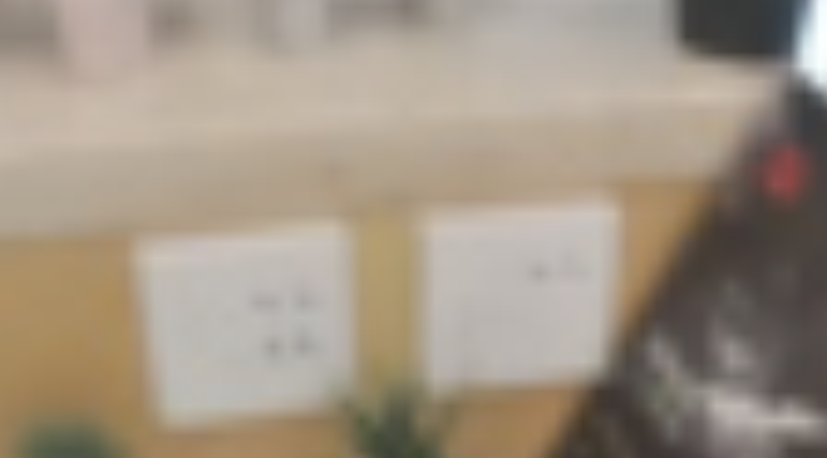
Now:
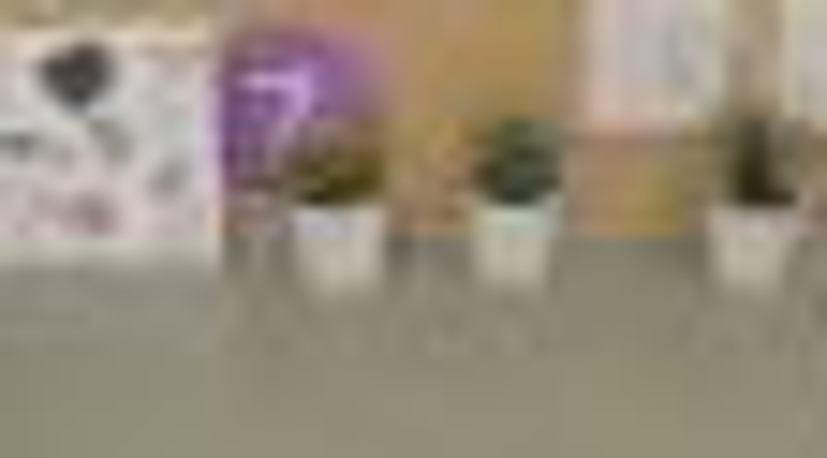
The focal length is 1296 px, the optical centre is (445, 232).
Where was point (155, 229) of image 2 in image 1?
out of view
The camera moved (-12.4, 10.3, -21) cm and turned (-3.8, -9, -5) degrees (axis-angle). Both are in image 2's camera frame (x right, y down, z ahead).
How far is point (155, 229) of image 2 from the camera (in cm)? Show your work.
Match in image 1: out of view, so can't triangulate
Depth by eye ≈ 79.3 cm
